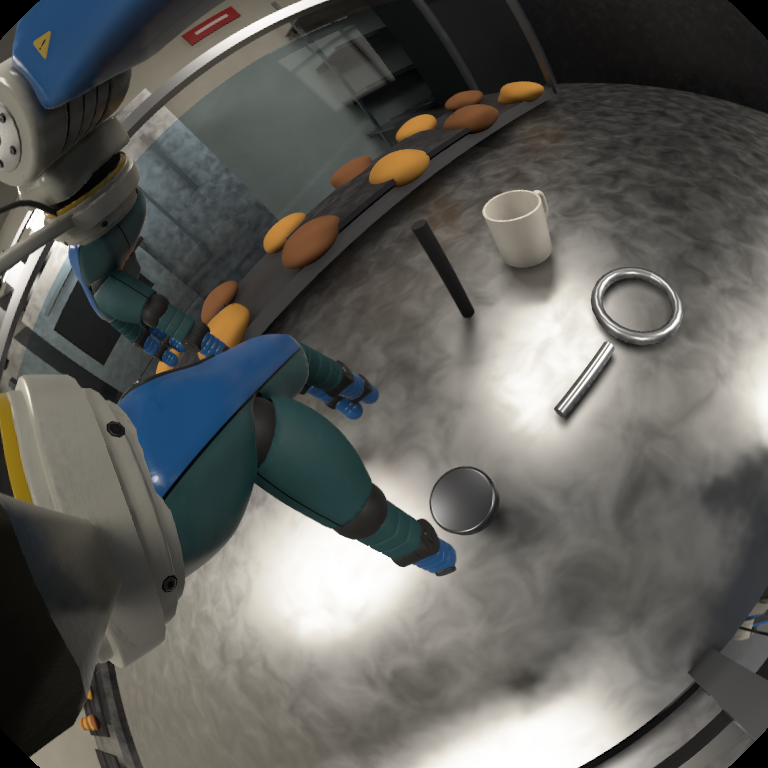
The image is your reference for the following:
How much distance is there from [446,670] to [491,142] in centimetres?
118.5

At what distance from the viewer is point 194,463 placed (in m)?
0.053

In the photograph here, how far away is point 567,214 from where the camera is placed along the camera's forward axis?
418 millimetres

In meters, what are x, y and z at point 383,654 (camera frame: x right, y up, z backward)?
(-0.001, -0.294, -0.248)

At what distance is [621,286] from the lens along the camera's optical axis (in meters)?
0.309

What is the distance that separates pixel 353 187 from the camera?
782mm

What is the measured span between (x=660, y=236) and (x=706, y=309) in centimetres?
15.2

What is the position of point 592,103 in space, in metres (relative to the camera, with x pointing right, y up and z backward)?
(0.734, 0.988, -0.589)

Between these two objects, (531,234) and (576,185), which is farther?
(576,185)

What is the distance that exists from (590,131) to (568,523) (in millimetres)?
944

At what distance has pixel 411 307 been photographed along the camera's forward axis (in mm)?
504

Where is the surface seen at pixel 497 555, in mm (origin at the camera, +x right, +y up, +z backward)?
(110, -166, -255)

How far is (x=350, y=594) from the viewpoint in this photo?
1.010ft

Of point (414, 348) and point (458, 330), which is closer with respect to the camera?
point (458, 330)

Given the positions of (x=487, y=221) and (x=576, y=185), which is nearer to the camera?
(x=487, y=221)

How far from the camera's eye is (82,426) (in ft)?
0.108

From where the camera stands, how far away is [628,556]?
0.185m

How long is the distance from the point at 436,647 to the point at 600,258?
52.6cm

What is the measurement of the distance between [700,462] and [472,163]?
864mm

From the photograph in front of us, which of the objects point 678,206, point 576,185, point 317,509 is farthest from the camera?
point 576,185

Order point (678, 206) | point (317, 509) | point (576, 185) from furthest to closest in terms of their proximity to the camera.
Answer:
point (576, 185), point (678, 206), point (317, 509)

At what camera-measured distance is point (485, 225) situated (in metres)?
0.516

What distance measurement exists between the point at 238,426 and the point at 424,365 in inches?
14.64
